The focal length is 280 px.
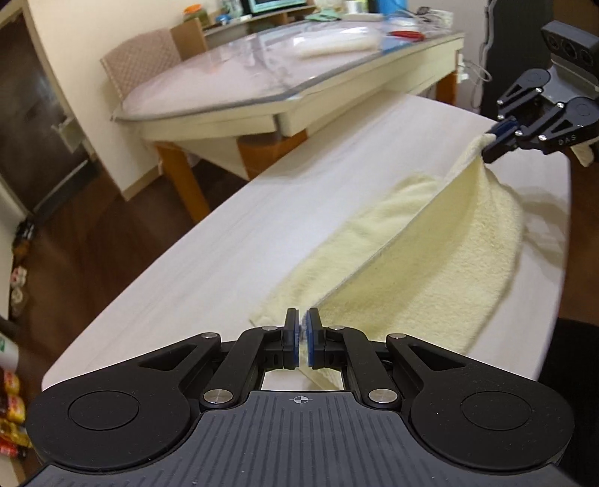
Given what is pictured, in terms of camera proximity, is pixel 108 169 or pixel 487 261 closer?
pixel 487 261

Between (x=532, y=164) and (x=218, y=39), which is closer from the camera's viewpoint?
(x=532, y=164)

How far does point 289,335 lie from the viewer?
0.346 feet

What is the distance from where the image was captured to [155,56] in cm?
111.7

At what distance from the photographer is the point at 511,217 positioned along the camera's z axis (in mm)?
236

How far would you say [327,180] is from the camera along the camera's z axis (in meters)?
0.34

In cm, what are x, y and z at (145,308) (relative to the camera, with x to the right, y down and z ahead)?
(-16.6, 6.6, 26.4)

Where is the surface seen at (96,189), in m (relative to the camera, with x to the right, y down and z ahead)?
(-1.685, -0.480, 1.844)

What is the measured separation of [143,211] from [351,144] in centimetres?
150.2

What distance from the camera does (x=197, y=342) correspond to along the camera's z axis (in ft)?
0.28

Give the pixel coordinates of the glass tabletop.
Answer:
(284, 71)

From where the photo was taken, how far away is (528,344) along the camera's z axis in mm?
167

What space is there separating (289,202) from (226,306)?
142mm

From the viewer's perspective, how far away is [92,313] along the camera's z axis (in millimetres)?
1084

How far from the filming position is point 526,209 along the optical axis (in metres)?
0.25

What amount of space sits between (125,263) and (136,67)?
1.06 metres

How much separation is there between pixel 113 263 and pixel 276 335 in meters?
1.53

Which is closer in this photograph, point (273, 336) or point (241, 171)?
point (273, 336)
